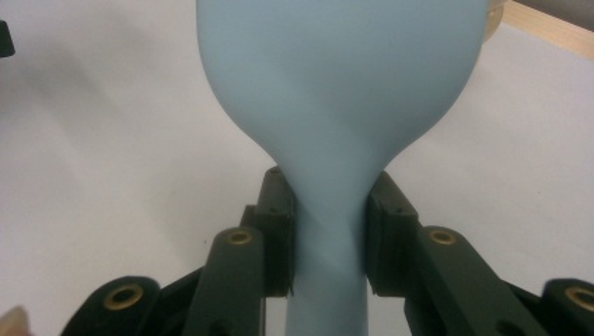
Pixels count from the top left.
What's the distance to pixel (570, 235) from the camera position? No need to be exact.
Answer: 19 cm
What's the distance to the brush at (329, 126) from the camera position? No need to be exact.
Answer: 8 cm
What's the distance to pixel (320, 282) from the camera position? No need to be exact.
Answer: 8 cm
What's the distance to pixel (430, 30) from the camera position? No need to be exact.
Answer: 7 cm
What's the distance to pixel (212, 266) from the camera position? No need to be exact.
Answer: 6 cm
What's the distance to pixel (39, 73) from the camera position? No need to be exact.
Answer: 28 cm
